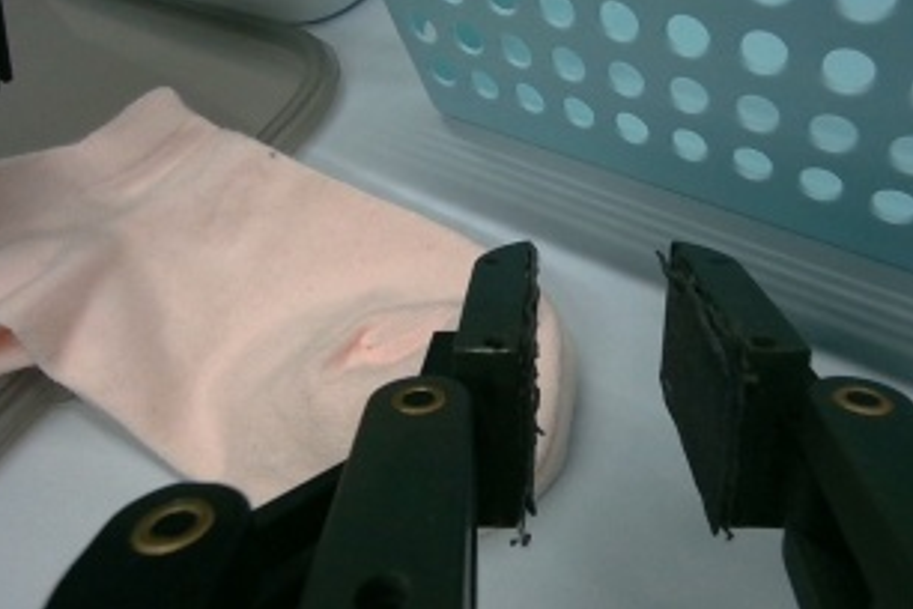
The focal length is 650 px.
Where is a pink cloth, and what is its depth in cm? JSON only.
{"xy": [213, 291], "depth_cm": 16.4}
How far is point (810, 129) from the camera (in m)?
0.126
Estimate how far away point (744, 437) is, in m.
0.075
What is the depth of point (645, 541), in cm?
12.3
